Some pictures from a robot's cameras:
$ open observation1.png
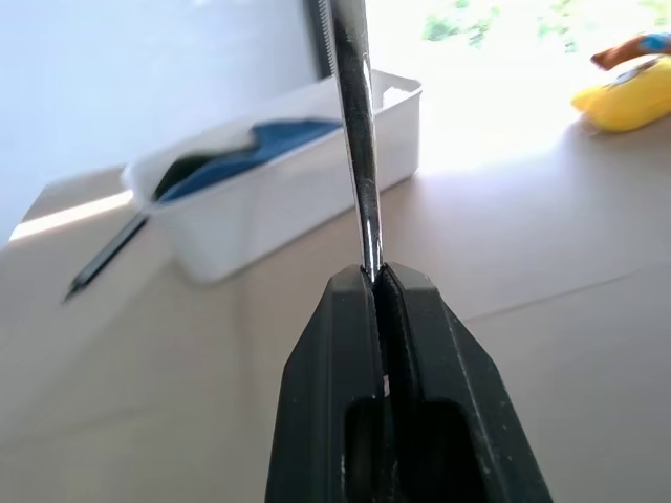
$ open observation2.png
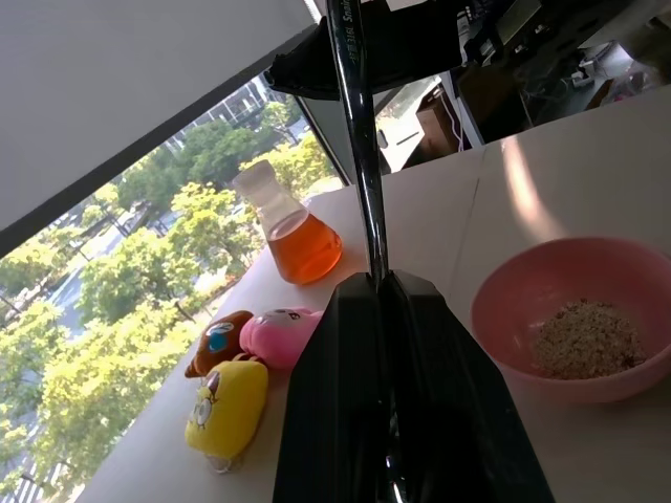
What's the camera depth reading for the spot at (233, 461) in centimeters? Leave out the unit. 36.3
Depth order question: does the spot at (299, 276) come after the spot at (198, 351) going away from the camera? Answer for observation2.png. yes
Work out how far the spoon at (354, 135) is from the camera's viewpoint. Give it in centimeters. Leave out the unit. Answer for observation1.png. 8.7
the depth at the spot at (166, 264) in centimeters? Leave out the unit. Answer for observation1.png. 39.6
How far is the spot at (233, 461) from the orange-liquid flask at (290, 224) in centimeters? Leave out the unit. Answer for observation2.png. 27.5
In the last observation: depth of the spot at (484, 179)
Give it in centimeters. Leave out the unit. 51.1
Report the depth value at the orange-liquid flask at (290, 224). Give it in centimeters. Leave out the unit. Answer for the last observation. 52.3
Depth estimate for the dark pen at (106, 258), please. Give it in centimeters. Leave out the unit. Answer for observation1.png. 43.4
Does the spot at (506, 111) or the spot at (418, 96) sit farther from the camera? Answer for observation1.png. spot at (506, 111)
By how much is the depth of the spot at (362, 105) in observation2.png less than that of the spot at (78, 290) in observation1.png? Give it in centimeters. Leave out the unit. 29.9
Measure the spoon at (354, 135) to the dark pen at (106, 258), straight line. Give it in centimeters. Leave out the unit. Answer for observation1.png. 42.8
